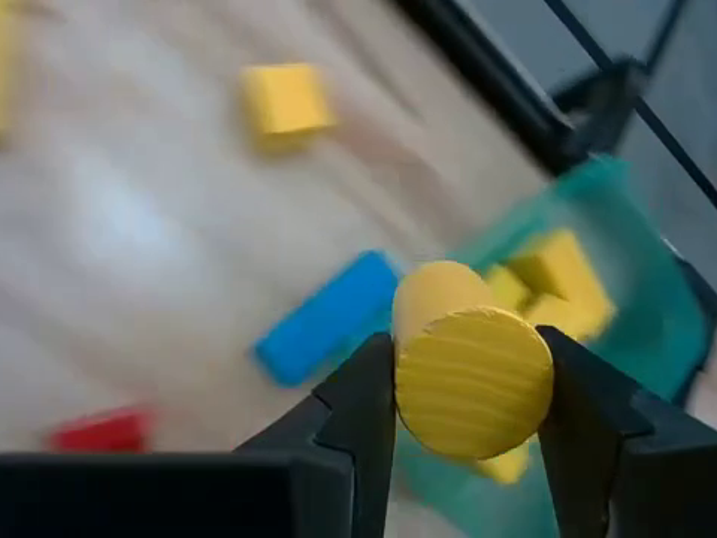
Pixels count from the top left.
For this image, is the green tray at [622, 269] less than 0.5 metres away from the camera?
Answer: Yes.
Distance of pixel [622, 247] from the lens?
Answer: 0.28 metres.
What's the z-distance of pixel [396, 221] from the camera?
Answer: 0.27 metres.
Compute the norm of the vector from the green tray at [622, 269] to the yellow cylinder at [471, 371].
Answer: 0.25 metres.
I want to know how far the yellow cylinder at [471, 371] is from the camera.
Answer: 0.09 metres.
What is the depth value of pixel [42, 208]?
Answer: 0.20 metres.
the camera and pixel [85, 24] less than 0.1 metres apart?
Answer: No.
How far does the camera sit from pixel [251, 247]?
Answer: 0.23 metres.
